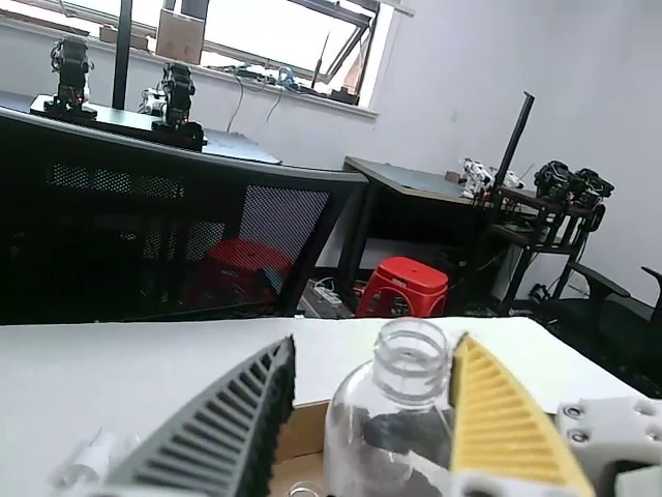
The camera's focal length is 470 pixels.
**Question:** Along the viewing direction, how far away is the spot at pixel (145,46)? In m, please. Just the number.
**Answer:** 2.200

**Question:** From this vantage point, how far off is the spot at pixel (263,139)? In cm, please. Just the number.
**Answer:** 252.5

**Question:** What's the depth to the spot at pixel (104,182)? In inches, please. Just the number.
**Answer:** 22.4

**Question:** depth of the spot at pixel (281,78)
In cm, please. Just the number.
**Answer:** 247.5

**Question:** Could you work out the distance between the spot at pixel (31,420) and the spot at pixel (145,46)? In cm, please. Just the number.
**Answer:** 221.6

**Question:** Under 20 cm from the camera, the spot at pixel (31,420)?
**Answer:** No.

